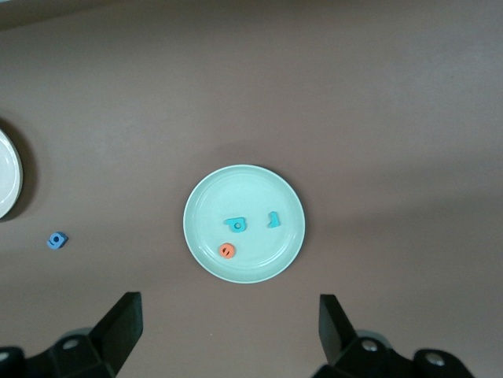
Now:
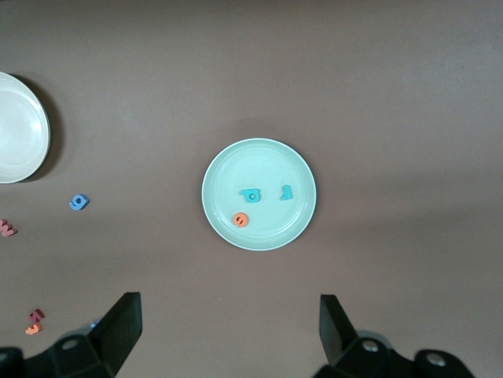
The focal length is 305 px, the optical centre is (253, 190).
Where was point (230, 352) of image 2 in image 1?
out of view
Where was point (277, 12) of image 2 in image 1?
[251, 31]
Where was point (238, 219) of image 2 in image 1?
[224, 250]
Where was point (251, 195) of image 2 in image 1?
[236, 224]
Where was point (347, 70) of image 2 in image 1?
[330, 87]
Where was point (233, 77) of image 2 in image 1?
[209, 101]
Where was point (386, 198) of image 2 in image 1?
[380, 220]
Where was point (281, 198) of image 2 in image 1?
[269, 225]
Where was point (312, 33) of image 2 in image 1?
[289, 51]
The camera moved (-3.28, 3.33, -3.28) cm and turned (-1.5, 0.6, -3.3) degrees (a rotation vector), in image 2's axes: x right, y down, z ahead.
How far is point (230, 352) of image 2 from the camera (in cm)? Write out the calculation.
In image 1: out of view, so can't triangulate
Depth ≈ 61.9 cm
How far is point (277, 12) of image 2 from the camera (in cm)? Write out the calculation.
In image 1: (251, 31)
Lens distortion: small
Corrected for the turn = (251, 31) rotated by (1.5, -0.6, 3.3) degrees = (257, 21)
Shift in x = 257 − 277 = -20 px
Pixels from centre = 257 − 253 = 4 px
Depth = (focal length × move right − pixels from centre × move ahead) / shift = (305 × (-3.28) − 4 × (-3.28)) / (-20) = (-1000.4 − (-13.12)) / (-20) = -987.28 / (-20) = 49.4 cm
